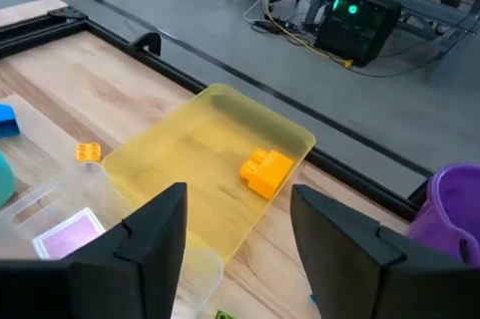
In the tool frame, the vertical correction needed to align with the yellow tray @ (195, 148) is 13.4 cm down.
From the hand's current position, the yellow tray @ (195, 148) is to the left.
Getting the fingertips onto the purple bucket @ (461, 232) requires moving 21.7 cm right, 12.5 cm down and 14.9 cm forward.
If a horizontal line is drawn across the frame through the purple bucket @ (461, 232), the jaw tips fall above it.
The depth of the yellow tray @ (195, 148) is 50.9 cm.
